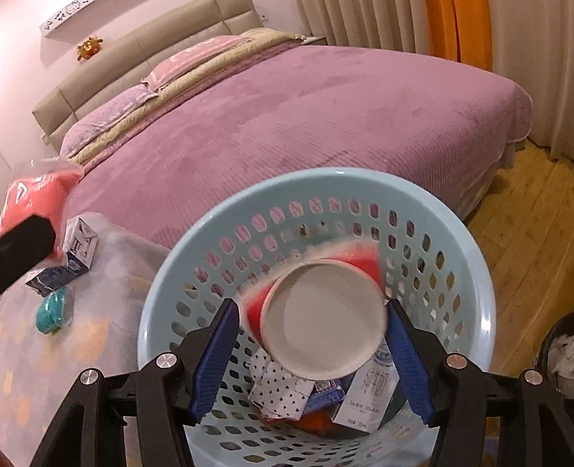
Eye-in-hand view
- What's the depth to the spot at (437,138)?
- Somewhere near 523 mm.
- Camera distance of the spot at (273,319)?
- 103 mm or so.
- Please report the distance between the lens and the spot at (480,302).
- That's 134 mm.
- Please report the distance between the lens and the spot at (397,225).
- 238 mm, roughly.
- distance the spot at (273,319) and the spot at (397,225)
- About 174 mm.
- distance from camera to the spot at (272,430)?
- It's roughly 238 mm from the lens.
